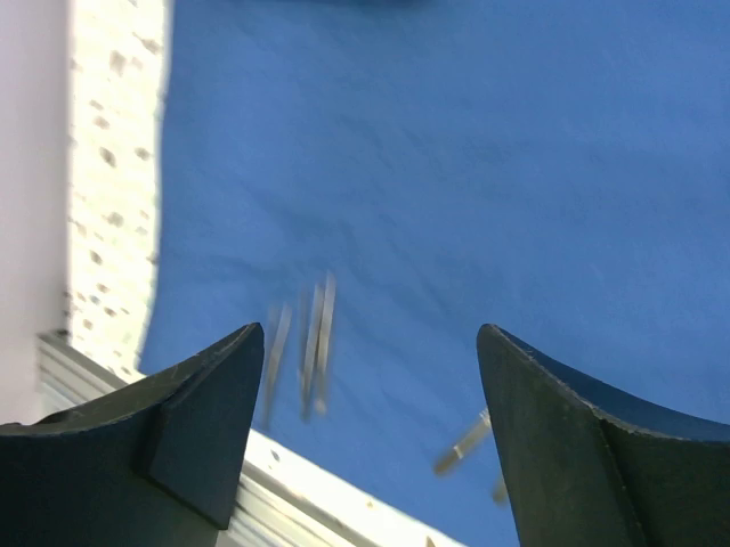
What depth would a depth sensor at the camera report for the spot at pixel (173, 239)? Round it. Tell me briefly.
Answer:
About 0.46 m.
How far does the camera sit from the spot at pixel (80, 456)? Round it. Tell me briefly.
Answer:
0.06 m from the camera.
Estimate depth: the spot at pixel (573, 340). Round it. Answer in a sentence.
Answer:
It's roughly 0.30 m from the lens.
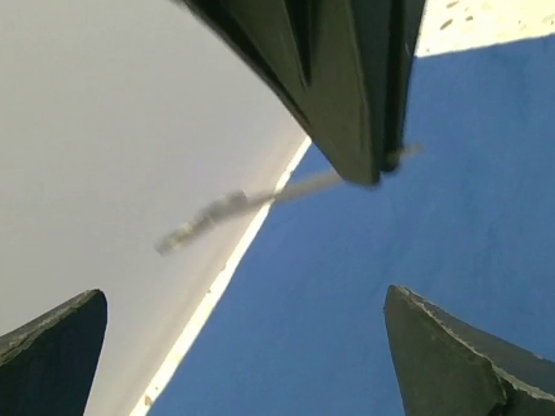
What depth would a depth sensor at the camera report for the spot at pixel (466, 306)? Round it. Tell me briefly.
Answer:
About 0.40 m.
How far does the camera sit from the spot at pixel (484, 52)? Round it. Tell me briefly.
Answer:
0.57 m from the camera.
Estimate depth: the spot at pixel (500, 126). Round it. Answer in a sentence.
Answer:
It's roughly 0.49 m from the lens.
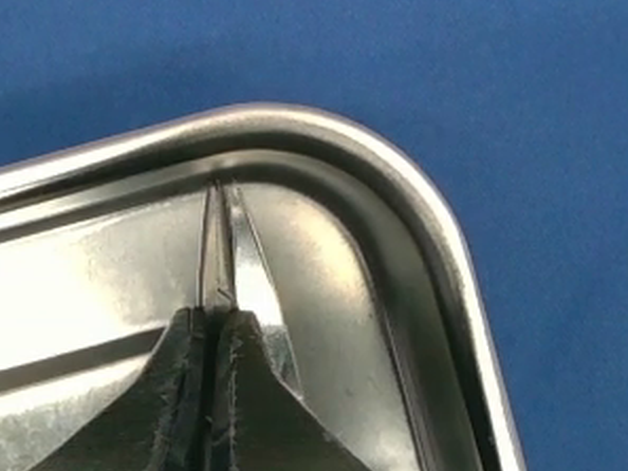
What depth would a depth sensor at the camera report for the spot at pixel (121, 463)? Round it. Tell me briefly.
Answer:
About 0.08 m.
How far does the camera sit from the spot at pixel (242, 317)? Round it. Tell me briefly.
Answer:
0.14 m from the camera.
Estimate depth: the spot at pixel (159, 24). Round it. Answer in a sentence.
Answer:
It's roughly 0.15 m from the lens.
